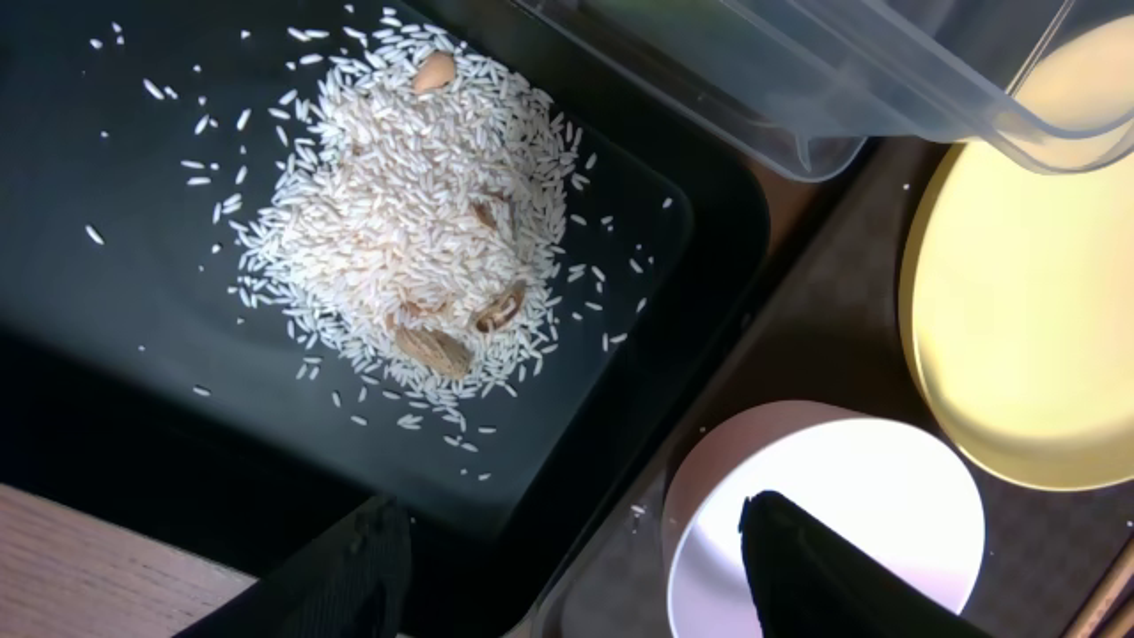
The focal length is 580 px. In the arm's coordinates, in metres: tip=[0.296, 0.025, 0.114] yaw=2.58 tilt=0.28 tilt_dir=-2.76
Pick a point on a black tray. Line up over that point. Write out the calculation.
Black tray: pixel (231, 470)
Where the gripper would land: (515, 338)
Error right in the image ≈ -0.102 m
Error up in the image ≈ -0.046 m
Image right, in the arm's axes = (cos(yaw), sin(yaw)) = (cos(2.58), sin(2.58)) = (-0.846, 0.533)
Image up, in the arm's axes = (-sin(yaw), cos(yaw)) = (-0.533, -0.846)
Move = error right · image right + error up · image up = -0.102 · (-0.846, 0.533) + (-0.046) · (-0.533, -0.846) = (0.111, -0.015) m
Goal = tip + move = (0.296, 0.025) + (0.111, -0.015) = (0.407, 0.010) m
Distance to move = √(0.111² + (-0.015)²) = 0.112 m
Lined up already (within 0.02 m)? 0.112 ≥ 0.02, so no
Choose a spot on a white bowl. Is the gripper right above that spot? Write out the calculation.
White bowl: pixel (863, 470)
Where the gripper would land: (515, 338)
Error right in the image ≈ 0.136 m
Error up in the image ≈ -0.055 m
Image right, in the arm's axes = (cos(yaw), sin(yaw)) = (cos(2.58), sin(2.58)) = (-0.846, 0.533)
Image up, in the arm's axes = (-sin(yaw), cos(yaw)) = (-0.533, -0.846)
Move = error right · image right + error up · image up = 0.136 · (-0.846, 0.533) + (-0.055) · (-0.533, -0.846) = (-0.086, 0.119) m
Goal = tip + move = (0.296, 0.025) + (-0.086, 0.119) = (0.210, 0.144) m
Distance to move = √((-0.086)² + 0.119²) = 0.147 m
Lined up (within 0.02 m)? 0.147 ≥ 0.02, so no
